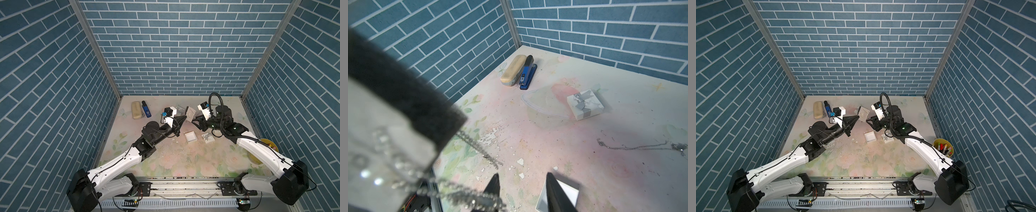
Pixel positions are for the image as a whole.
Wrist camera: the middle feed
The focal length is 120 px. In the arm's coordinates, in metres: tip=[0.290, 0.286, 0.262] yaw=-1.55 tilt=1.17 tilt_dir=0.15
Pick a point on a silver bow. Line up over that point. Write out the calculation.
Silver bow: pixel (585, 104)
Spot straight below the gripper: (520, 177)
Error right in the picture ≈ 0.139 m
Error up in the picture ≈ 0.218 m
Picture right, in the arm's axes = (cos(yaw), sin(yaw)) = (cos(-1.55), sin(-1.55)) = (0.021, -1.000)
Picture up, in the arm's axes = (-sin(yaw), cos(yaw)) = (1.000, 0.021)
Move = error right × picture right + error up × picture up = 0.139 × (0.021, -1.000) + 0.218 × (1.000, 0.021) = (0.221, -0.134) m
Goal = tip + move = (0.290, 0.286) + (0.221, -0.134) = (0.511, 0.152) m
Distance to move = √(0.221² + (-0.134)²) = 0.258 m
Already lined up (within 0.02 m)? 0.258 ≥ 0.02, so no
